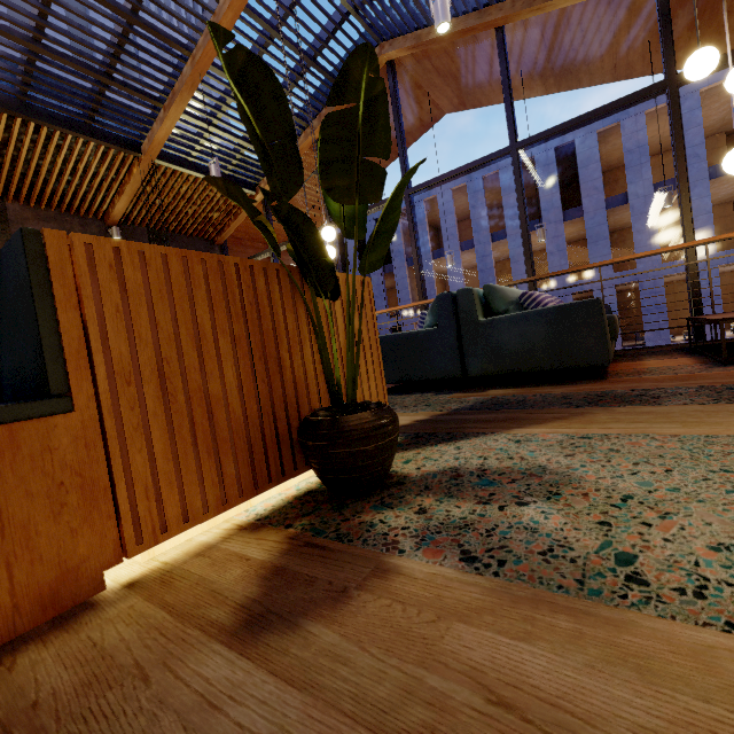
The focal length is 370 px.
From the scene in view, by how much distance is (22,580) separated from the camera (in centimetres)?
71

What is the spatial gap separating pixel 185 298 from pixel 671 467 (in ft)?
4.70

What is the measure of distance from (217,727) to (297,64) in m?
8.63

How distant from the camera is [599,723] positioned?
0.40 meters

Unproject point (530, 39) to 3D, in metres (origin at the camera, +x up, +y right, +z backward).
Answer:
(5.82, 2.90, -6.52)

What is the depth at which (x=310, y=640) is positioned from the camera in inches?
22.8

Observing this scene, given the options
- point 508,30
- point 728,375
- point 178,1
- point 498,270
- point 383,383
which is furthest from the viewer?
point 498,270

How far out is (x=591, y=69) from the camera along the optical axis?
716cm

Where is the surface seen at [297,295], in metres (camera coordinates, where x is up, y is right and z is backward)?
(0.27, -0.26, -1.39)

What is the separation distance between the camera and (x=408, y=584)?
68 centimetres

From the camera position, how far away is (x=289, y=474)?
4.17 ft

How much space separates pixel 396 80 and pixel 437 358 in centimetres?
666

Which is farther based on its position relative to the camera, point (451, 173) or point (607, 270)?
point (607, 270)

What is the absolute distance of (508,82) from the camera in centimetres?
592

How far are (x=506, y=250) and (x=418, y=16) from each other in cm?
2155

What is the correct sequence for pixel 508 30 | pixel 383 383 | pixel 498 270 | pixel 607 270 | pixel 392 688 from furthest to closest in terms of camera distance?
pixel 498 270 → pixel 607 270 → pixel 508 30 → pixel 383 383 → pixel 392 688

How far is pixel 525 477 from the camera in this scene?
109 cm

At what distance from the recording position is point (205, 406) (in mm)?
1051

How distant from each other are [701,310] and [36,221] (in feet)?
37.5

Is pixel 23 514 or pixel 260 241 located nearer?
pixel 23 514

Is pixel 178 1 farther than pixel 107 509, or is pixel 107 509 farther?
pixel 178 1

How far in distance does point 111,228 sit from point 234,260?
9.09 m

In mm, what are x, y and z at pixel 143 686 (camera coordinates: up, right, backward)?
(-468, -327, -538)
